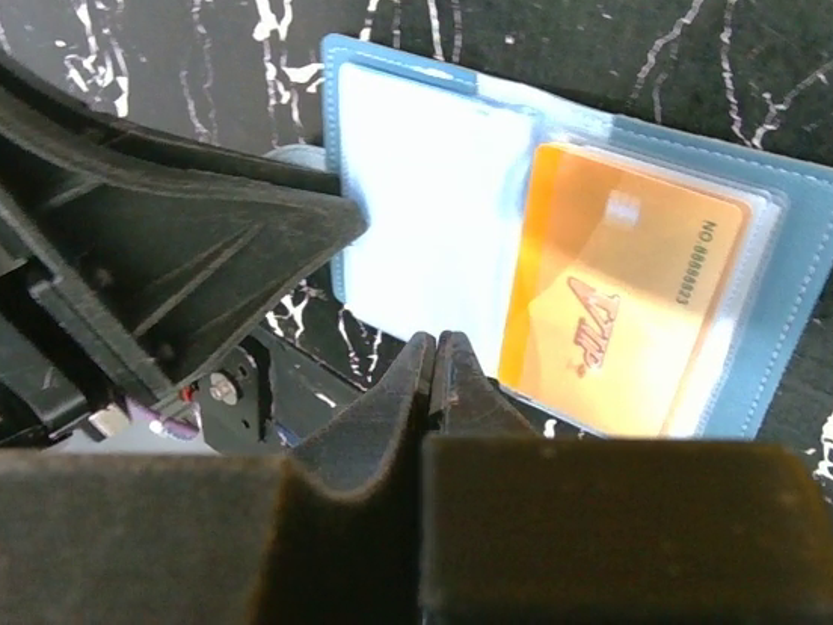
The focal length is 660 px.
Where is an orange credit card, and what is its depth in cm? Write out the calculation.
Location: (631, 236)
Opposite edges: (518, 262), (707, 329)
Apparent size = sqrt((707 - 518)**2 + (329 - 262)**2) = 201 px
Real size ~ 5.6 cm
Distance from the camera = focal length * real size / apparent size = 660 * 5.6 / 201 = 18.4 cm
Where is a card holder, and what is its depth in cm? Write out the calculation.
Location: (444, 138)
Opposite edges: (359, 204), (804, 325)
Apparent size = sqrt((804 - 359)**2 + (325 - 204)**2) = 461 px
Real size ~ 13.9 cm
Distance from the camera = focal length * real size / apparent size = 660 * 13.9 / 461 = 19.9 cm
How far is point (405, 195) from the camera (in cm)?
21.1
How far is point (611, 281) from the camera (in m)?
0.181
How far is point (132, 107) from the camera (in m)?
0.291
